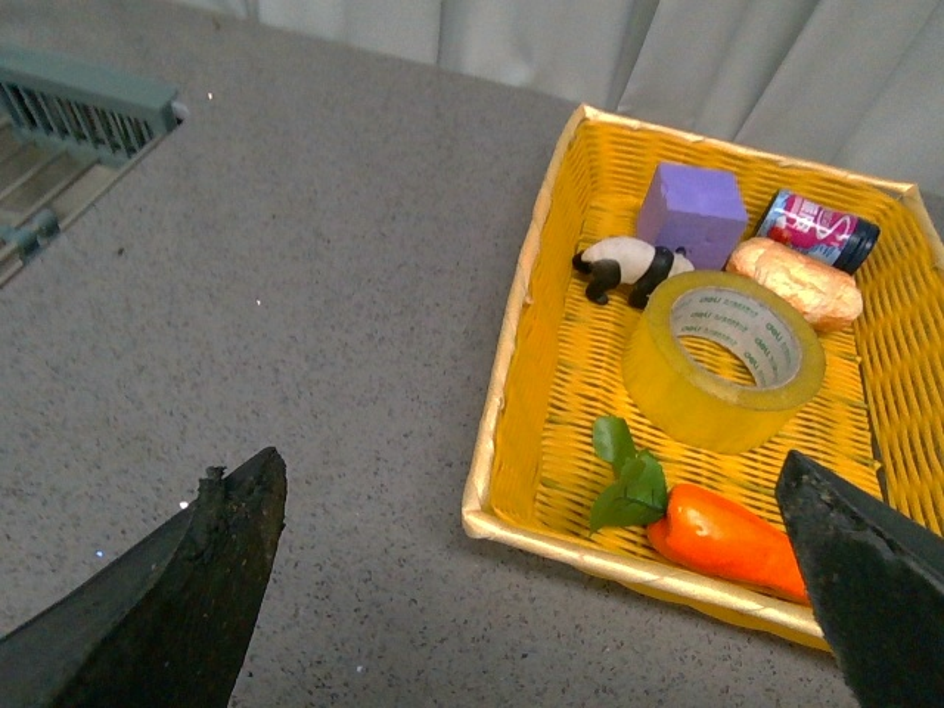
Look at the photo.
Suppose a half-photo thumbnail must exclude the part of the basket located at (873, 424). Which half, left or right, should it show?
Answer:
Left
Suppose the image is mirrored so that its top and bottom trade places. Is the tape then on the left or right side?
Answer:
Right
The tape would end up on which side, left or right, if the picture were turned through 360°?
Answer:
Right
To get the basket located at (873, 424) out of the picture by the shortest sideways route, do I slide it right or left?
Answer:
Right
